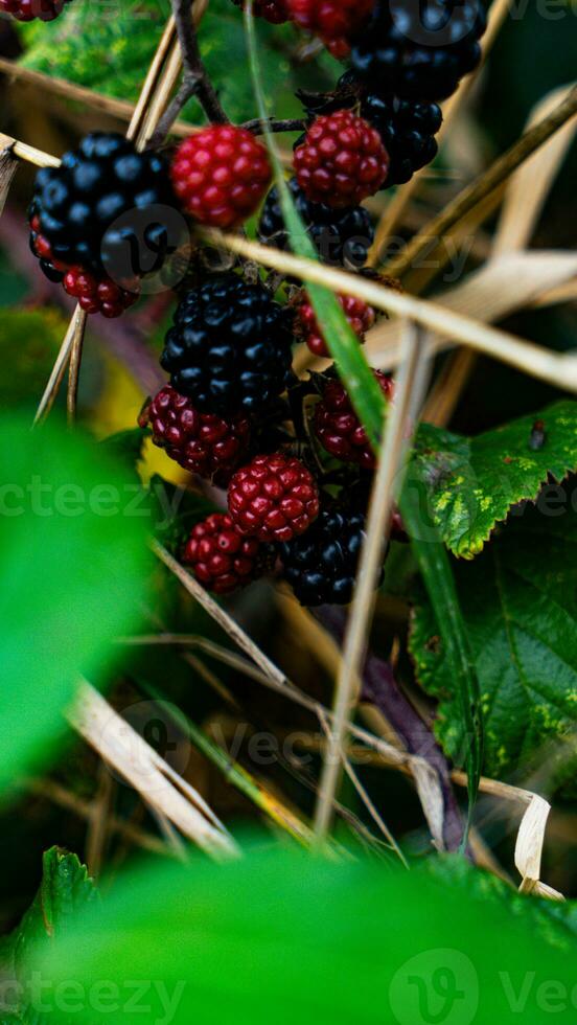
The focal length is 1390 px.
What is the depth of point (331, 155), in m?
0.180
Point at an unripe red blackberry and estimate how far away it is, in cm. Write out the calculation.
Location: (195, 435)
Opposite edges: (145, 407), (240, 459)
Size in the image = √((240 − 145)² + (459 − 407)²) = 108 px
True size ≈ 1.6 cm
Depth = focal length × true size / size in the image = 1390 × 1.6 / 108 = 20.6 cm
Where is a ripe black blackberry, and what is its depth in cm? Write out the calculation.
Location: (108, 208)
Opposite edges: (43, 167), (165, 256)
Size in the image = √((165 − 43)² + (256 − 167)²) = 151 px
True size ≈ 1.9 cm
Depth = focal length × true size / size in the image = 1390 × 1.9 / 151 = 17.5 cm
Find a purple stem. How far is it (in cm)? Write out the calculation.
Location: (400, 721)
Opposite edges: (331, 606), (461, 838)
Size in the image = √((461 − 331)² + (838 − 606)²) = 266 px
True size ≈ 4.5 cm
Depth = focal length × true size / size in the image = 1390 × 4.5 / 266 = 23.5 cm
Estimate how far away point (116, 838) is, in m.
0.268
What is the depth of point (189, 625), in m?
0.264
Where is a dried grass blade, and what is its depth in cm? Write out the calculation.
Location: (369, 575)
Opposite edges: (319, 839), (415, 328)
Size in the image = √((415 − 319)² + (839 − 328)²) = 520 px
True size ≈ 6.2 cm
Depth = focal length × true size / size in the image = 1390 × 6.2 / 520 = 16.6 cm
